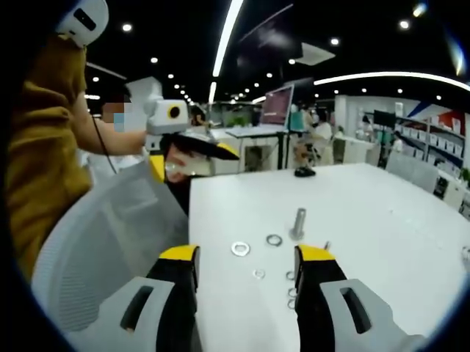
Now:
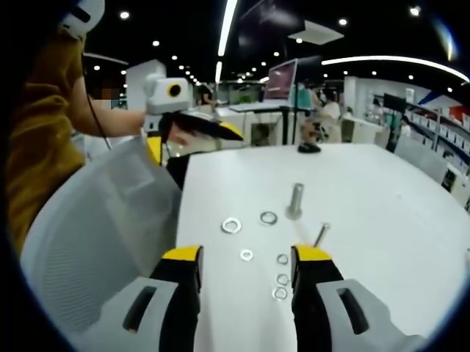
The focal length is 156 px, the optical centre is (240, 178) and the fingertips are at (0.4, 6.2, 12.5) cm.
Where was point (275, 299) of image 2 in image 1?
[289, 310]
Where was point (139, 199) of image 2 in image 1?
[144, 220]
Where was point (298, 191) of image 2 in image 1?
[301, 215]
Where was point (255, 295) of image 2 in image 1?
[269, 307]
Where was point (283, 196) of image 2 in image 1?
[286, 220]
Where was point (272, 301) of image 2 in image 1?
[285, 311]
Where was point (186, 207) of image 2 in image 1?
[194, 231]
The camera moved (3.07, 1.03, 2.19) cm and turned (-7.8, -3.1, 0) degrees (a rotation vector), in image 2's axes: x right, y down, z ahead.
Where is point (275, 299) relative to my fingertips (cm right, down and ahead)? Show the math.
Match in image 1: (289, 310)
Lens distortion: too large to triangulate
Depth by eye ~ 14.2 cm
Right of the camera ~ 4.2 cm
Down from the camera ~ 14.6 cm
Offset = (right, down, depth) - fingertips = (4.2, 14.6, 14.2) - (0.4, 6.2, 12.5) = (3.8, 8.4, 1.7) cm
Between the fingers? no
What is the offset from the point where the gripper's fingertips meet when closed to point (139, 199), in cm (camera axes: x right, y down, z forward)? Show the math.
Match in image 1: (144, 220)
Lens distortion: too large to triangulate
Depth by eye ~ 28.0 cm
Right of the camera ~ -21.5 cm
Down from the camera ~ 4.5 cm
Offset = (right, down, depth) - fingertips = (-21.5, 4.5, 28.0) - (0.4, 6.2, 12.5) = (-21.9, -1.7, 15.5) cm
Between the fingers? no
